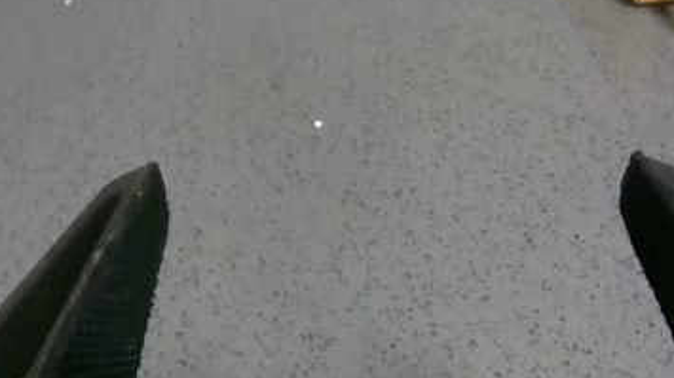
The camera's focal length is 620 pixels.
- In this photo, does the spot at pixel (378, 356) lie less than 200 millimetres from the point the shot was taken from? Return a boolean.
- false
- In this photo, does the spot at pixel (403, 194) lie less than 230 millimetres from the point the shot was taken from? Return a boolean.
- false
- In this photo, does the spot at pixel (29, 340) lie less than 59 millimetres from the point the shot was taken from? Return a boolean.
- false
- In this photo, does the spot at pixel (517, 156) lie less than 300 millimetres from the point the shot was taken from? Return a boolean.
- false
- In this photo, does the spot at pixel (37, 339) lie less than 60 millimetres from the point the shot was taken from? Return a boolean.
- false
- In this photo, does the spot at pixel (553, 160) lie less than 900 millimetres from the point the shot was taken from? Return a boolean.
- true
